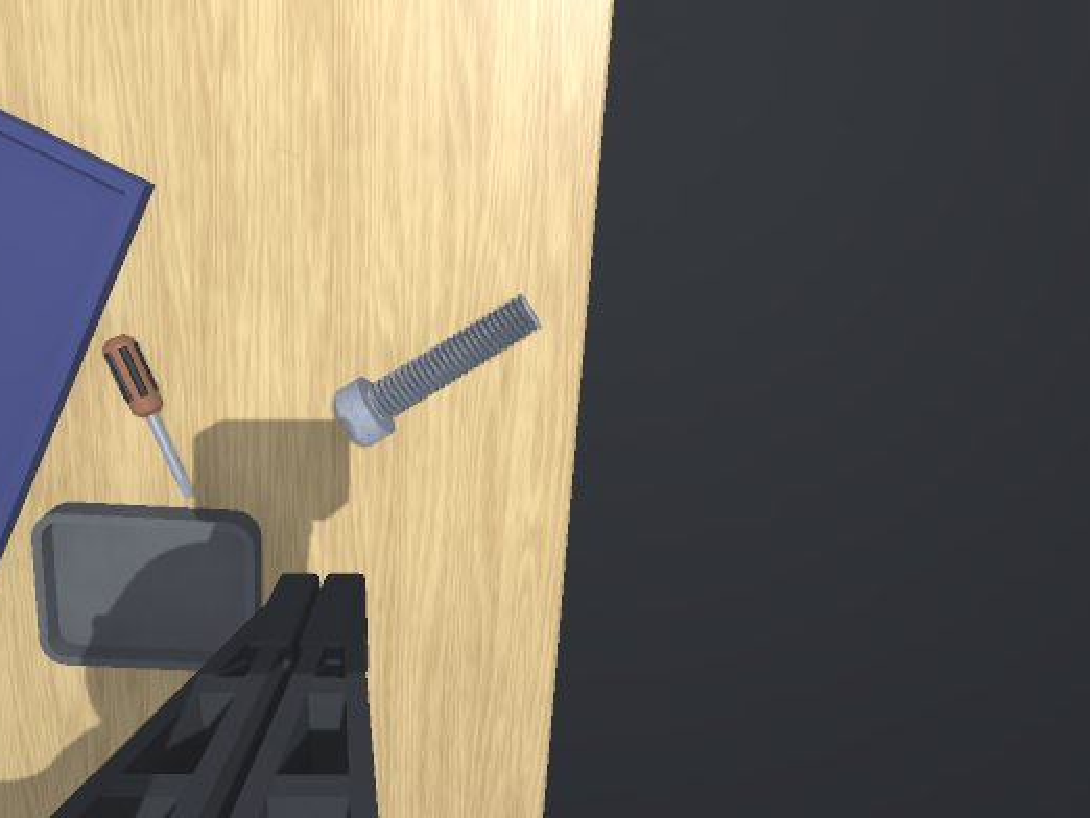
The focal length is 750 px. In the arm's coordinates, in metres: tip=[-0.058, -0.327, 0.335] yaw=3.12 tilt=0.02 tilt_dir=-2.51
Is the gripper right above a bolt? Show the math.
Bolt: pixel (429, 372)
Where the gripper would land: (439, 286)
Gap right in the image ≈ -0.003 m
Gap up in the image ≈ -0.035 m
Image right, in the arm's axes = (cos(yaw), sin(yaw)) = (cos(3.12), sin(3.12)) = (-1.000, 0.022)
Image up, in the arm's axes = (-sin(yaw), cos(yaw)) = (-0.022, -1.000)
Move = gap right × image right + gap up × image up = -0.003 × (-1.000, 0.022) + (-0.035) × (-0.022, -1.000) = (0.004, 0.035) m
New position = tip + move = (-0.058, -0.327) + (0.004, 0.035) = (-0.054, -0.292) m
Distance to move = √(0.004² + 0.035²) = 0.035 m
Lined up (within 0.02 m)? 0.035 ≥ 0.02, so no
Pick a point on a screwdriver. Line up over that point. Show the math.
Screwdriver: pixel (143, 397)
Where the gripper would land: (439, 286)
Gap right in the image ≈ -0.139 m
Gap up in the image ≈ -0.051 m
Image right, in the arm's axes = (cos(yaw), sin(yaw)) = (cos(3.12), sin(3.12)) = (-1.000, 0.022)
Image up, in the arm's axes = (-sin(yaw), cos(yaw)) = (-0.022, -1.000)
Move = gap right × image right + gap up × image up = -0.139 × (-1.000, 0.022) + (-0.051) × (-0.022, -1.000) = (0.140, 0.048) m
New position = tip + move = (-0.058, -0.327) + (0.140, 0.048) = (0.082, -0.279) m
Distance to move = √(0.140² + 0.048²) = 0.148 m
Lined up before the move (within 0.02 m)? 0.148 ≥ 0.02, so no
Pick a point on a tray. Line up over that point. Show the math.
Tray: pixel (143, 583)
Where the gripper would land: (439, 286)
Gap right in the image ≈ -0.154 m
Gap up in the image ≈ -0.155 m
Image right, in the arm's axes = (cos(yaw), sin(yaw)) = (cos(3.12), sin(3.12)) = (-1.000, 0.022)
Image up, in the arm's axes = (-sin(yaw), cos(yaw)) = (-0.022, -1.000)
Move = gap right × image right + gap up × image up = -0.154 × (-1.000, 0.022) + (-0.155) × (-0.022, -1.000) = (0.157, 0.152) m
New position = tip + move = (-0.058, -0.327) + (0.157, 0.152) = (0.099, -0.175) m
Distance to move = √(0.157² + 0.152²) = 0.219 m
Lined up before the move (within 0.02 m)? 0.219 ≥ 0.02, so no
